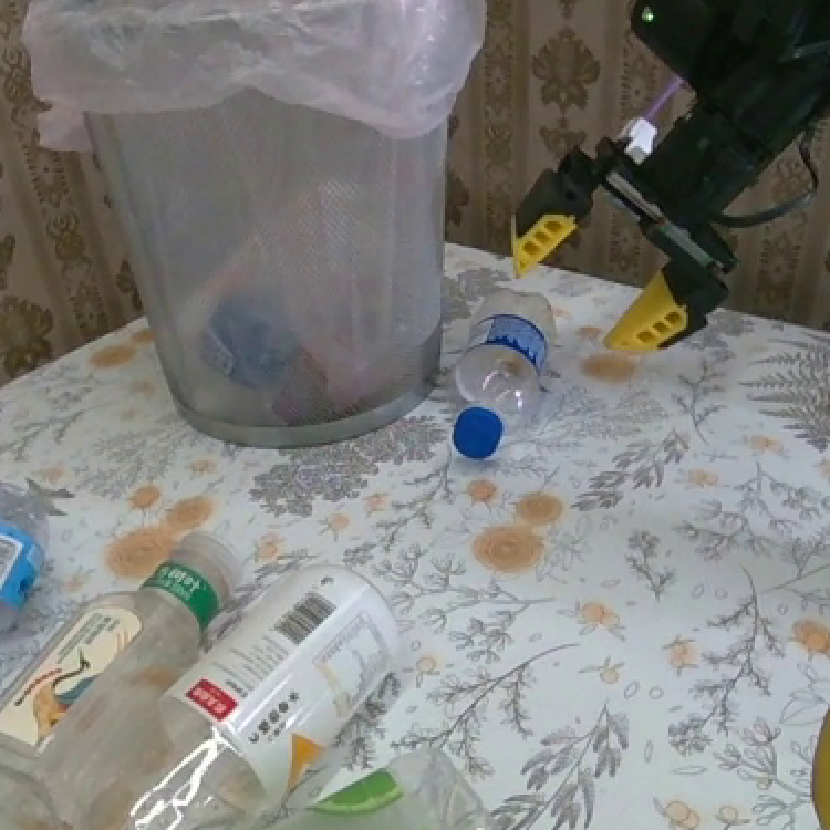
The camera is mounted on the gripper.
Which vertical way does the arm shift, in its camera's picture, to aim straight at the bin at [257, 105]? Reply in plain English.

Up, in its own frame.

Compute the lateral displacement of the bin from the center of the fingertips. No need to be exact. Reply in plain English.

My estimate is 54 millimetres to the left.

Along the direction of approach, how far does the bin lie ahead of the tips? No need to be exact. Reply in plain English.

The bin is 402 millimetres ahead.

